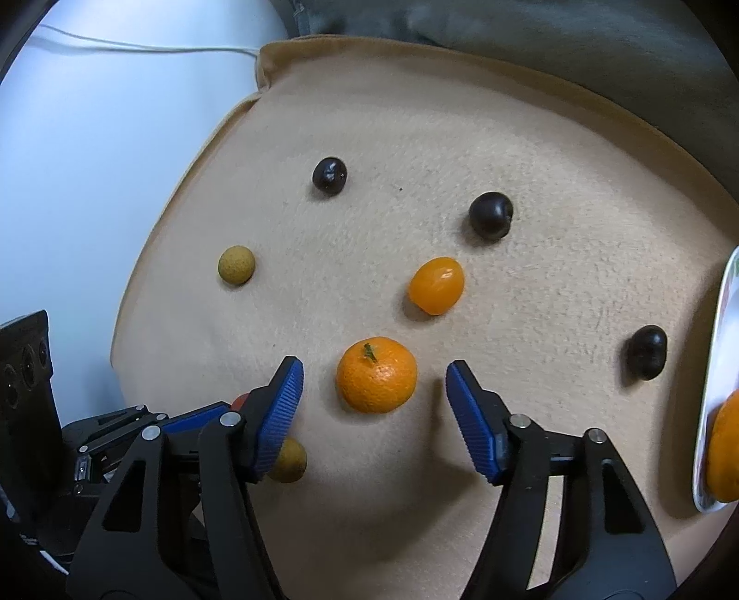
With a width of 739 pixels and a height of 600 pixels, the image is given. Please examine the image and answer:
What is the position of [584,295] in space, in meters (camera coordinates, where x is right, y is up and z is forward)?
(0.110, -0.001, 0.117)

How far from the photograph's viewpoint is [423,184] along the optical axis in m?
0.158

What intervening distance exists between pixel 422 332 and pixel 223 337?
13.7 centimetres

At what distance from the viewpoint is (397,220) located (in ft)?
0.520

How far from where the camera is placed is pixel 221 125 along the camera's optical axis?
0.740 ft

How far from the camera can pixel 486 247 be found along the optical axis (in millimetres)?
140

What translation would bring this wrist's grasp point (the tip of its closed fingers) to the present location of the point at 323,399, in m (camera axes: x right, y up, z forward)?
(-0.029, -0.023, 0.020)

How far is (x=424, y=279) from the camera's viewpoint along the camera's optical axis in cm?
13.0

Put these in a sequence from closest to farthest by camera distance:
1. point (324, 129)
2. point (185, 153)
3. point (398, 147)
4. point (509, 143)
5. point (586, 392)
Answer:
1. point (586, 392)
2. point (509, 143)
3. point (398, 147)
4. point (324, 129)
5. point (185, 153)

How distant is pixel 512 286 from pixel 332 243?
0.344 ft

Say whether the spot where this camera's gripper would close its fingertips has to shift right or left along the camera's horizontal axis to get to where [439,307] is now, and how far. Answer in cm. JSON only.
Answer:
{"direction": "right", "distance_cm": 3.0}

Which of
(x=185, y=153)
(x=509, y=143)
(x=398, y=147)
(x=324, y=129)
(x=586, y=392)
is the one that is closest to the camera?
(x=586, y=392)

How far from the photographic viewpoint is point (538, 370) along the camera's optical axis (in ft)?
0.388

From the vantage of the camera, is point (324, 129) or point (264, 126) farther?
point (264, 126)

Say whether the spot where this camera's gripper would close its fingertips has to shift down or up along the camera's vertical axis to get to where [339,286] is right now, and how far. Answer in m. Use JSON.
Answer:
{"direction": "up", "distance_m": 0.040}

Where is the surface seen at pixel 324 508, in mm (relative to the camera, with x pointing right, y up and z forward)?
(-29, -130, 133)

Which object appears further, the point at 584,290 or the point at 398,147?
the point at 398,147

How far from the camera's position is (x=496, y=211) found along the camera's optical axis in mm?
125

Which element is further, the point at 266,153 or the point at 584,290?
the point at 266,153

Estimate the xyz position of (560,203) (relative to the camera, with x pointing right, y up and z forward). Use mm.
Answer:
(106, 50, 129)

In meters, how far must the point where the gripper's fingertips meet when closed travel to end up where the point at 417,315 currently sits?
0.036

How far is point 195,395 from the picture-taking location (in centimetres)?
18.0

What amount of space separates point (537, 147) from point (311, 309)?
0.568 feet

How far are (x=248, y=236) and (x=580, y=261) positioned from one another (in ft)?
0.705

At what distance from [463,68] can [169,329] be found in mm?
330

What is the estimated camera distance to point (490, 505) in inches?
4.22

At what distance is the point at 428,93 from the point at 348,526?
29.6 cm
